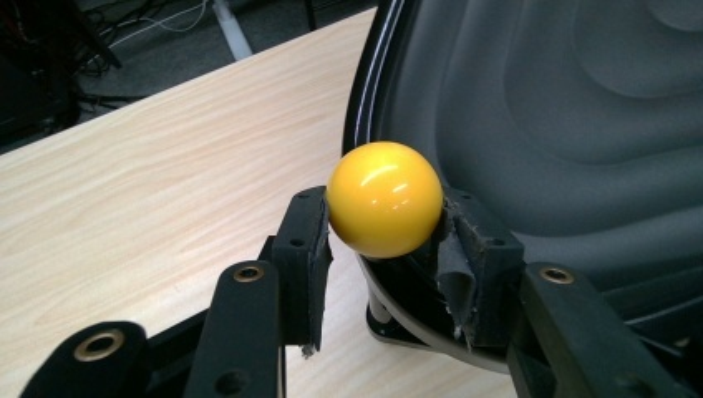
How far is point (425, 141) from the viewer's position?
0.471 feet

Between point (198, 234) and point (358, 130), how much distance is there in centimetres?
17.1

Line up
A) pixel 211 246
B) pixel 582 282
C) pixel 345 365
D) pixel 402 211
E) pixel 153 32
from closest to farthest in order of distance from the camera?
pixel 582 282, pixel 402 211, pixel 345 365, pixel 211 246, pixel 153 32

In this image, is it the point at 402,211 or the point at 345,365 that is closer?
the point at 402,211

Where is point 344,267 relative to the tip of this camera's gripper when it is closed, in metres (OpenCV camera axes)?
(-0.014, 0.038, 0.117)

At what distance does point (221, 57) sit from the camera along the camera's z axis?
54.08 inches

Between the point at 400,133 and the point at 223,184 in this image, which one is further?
the point at 223,184

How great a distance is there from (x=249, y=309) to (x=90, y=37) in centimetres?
147.0

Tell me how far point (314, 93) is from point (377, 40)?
7.49 inches

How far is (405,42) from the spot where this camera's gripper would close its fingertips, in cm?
7.3

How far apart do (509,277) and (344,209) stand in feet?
0.136

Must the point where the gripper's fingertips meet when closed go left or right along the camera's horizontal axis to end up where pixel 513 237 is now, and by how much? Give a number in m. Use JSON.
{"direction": "right", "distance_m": 0.025}

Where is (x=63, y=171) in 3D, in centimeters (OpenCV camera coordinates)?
(-24.0, -2.3, 29.8)

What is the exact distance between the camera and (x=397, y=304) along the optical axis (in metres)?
0.114

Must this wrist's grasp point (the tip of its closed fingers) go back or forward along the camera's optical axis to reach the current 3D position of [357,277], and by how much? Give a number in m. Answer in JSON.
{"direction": "forward", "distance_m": 0.113}

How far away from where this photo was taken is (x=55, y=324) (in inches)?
9.00

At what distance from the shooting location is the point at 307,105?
1.020ft

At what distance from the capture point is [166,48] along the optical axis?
1.435 metres

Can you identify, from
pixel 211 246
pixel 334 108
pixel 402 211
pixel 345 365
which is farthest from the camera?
pixel 334 108

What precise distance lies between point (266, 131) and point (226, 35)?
4.299 ft

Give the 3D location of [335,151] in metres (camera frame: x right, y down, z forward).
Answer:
(-0.011, -0.036, 0.280)

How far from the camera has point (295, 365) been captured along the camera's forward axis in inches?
7.93

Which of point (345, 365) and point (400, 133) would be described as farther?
point (345, 365)

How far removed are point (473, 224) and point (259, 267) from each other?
0.162ft

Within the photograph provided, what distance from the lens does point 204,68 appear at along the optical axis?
1.343m

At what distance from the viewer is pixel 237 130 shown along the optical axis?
0.995 ft

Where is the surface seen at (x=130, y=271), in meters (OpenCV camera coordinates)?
(-0.150, 0.050, 0.244)
